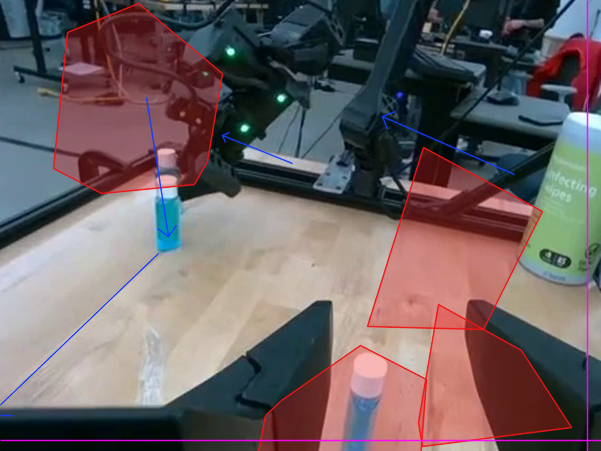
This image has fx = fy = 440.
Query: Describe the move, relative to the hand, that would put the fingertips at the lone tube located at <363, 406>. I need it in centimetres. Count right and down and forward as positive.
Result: -0.7, +15.5, +14.5
